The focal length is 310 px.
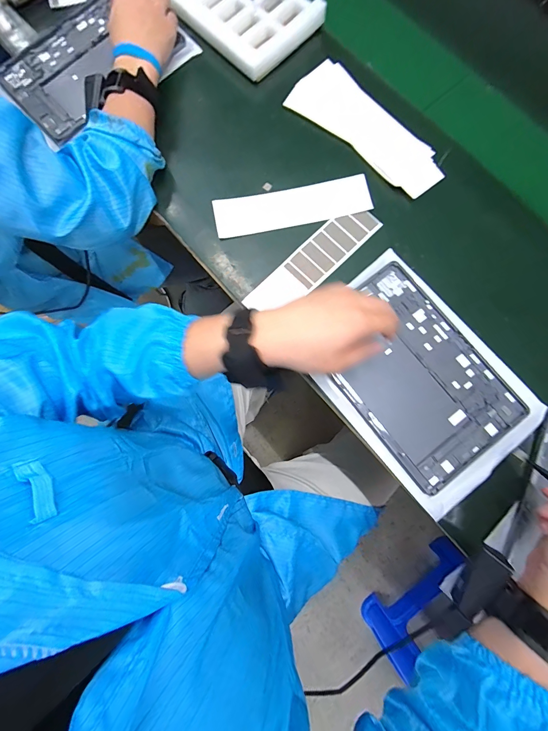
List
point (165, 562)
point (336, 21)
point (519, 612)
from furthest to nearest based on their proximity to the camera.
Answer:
point (336, 21), point (519, 612), point (165, 562)

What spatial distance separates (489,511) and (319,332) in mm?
325

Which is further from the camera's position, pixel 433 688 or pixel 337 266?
pixel 337 266

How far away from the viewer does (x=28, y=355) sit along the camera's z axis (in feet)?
0.879

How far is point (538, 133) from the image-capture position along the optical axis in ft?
1.537

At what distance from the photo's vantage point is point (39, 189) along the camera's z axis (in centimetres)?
33.1

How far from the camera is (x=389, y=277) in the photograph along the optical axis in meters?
0.418

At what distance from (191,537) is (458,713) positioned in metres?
0.283

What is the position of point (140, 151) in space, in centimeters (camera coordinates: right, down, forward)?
(-17.5, -28.0, 40.9)

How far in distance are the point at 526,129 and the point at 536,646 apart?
65.6cm

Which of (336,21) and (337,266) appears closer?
(337,266)

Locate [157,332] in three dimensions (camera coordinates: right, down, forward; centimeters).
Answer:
(-11.1, -3.2, 29.8)

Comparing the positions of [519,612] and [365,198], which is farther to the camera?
[365,198]

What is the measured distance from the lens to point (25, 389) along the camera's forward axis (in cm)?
25.7

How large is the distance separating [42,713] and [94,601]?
4.3 centimetres

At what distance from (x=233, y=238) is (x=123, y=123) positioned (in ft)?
0.618

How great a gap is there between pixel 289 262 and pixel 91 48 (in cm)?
47.4

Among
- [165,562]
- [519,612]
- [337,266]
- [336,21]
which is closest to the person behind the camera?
[165,562]

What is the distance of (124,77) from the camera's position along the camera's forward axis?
407 millimetres

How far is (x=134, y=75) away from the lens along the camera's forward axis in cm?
41.2

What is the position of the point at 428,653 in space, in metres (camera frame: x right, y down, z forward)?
(0.161, 0.301, 0.326)

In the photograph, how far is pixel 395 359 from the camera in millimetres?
407

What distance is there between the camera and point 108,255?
0.622 m
